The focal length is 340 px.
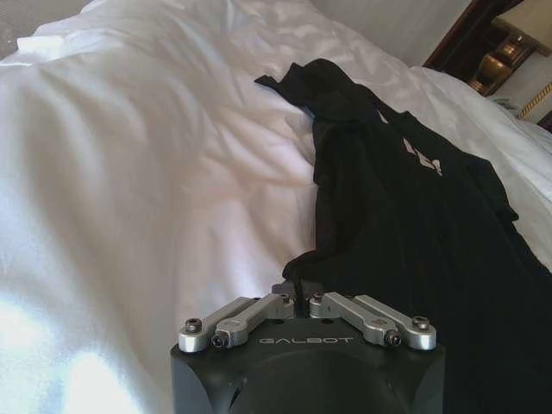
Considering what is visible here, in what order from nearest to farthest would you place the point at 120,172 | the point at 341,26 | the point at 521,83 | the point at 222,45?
the point at 120,172 → the point at 222,45 → the point at 341,26 → the point at 521,83

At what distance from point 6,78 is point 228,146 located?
188 mm

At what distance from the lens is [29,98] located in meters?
0.203

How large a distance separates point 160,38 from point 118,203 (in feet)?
0.749

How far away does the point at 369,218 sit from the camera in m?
0.345

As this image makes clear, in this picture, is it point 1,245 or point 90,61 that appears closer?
point 1,245

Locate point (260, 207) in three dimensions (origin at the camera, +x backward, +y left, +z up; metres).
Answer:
(-0.298, 0.015, 0.003)

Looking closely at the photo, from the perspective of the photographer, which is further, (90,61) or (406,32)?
(406,32)

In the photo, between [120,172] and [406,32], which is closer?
[120,172]

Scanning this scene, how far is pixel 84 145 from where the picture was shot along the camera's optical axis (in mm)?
200

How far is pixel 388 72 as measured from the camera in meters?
1.121

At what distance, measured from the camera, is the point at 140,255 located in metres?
0.189

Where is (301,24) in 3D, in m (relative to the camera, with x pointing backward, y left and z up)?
(-0.974, -0.069, 0.539)

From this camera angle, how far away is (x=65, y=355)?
131 mm

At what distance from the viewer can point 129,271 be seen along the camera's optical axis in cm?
17.7

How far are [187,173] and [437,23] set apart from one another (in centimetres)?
387.9

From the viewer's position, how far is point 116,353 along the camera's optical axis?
0.143 m

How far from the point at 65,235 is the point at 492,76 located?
9.356 feet

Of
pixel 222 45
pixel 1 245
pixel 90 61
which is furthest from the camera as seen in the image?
pixel 222 45

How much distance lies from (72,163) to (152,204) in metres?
0.051

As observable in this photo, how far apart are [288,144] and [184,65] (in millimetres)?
140

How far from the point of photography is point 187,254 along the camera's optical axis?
22.8 cm

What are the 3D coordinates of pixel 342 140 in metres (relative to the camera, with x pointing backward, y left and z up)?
(-0.448, -0.086, 0.094)
